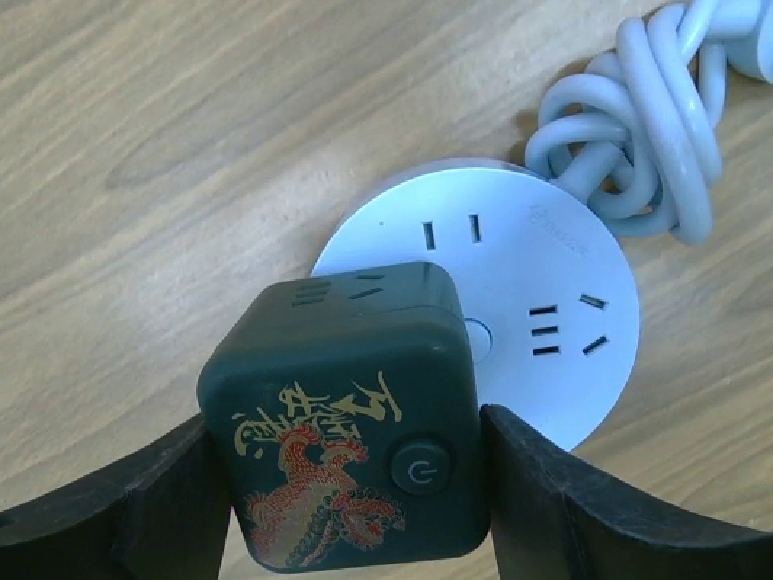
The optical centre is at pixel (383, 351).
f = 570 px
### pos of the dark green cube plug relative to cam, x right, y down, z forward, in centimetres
[-0.8, 1.3, 11.2]

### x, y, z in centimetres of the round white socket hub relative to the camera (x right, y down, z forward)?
[5.0, -0.6, 16.5]

